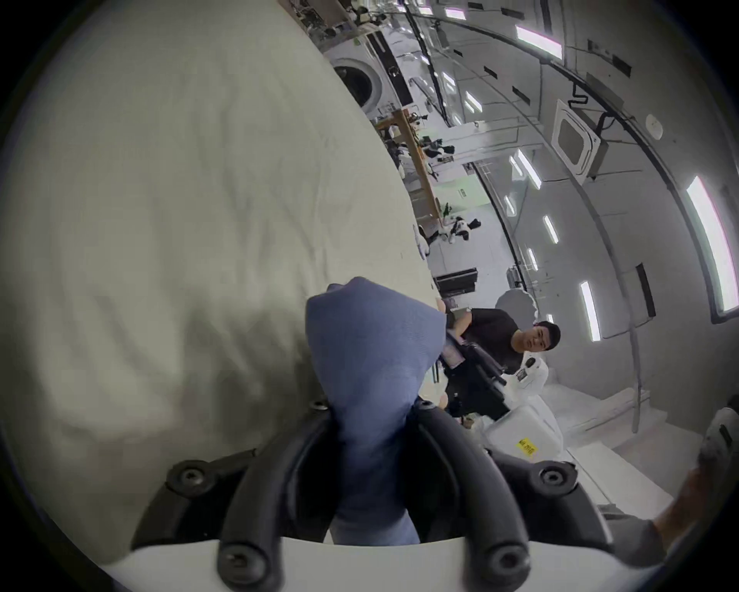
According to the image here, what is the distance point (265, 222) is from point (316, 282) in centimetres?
7.0

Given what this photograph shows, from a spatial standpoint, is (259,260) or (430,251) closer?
(259,260)

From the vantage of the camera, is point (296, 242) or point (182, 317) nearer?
point (182, 317)

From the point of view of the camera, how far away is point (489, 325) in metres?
1.252

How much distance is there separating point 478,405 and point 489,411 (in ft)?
0.048

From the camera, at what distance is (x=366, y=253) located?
12.80 inches

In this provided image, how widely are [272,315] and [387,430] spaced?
10.2 centimetres

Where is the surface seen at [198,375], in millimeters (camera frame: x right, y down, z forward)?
(-82, 38, 80)

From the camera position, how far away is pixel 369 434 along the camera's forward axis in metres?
0.076

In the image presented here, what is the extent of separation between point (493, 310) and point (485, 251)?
399.3 centimetres

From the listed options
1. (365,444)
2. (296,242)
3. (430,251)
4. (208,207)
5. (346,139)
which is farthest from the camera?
(430,251)

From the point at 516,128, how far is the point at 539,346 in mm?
7365

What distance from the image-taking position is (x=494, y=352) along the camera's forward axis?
3.938 ft

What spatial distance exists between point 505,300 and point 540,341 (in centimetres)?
300.8

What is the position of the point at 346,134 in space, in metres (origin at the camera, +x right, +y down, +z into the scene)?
(-0.051, -0.346, 0.385)

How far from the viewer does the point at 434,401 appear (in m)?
0.569

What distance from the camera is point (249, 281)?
124mm

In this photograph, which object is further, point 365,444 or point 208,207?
point 208,207

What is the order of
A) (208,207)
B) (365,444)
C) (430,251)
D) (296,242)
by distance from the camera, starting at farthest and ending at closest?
(430,251), (296,242), (208,207), (365,444)

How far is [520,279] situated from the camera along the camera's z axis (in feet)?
24.944

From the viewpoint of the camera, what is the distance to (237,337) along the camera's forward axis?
0.354 feet

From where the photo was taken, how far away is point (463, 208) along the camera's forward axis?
4.716 m

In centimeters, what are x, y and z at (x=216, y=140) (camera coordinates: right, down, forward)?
(-10.7, -10.9, 10.2)
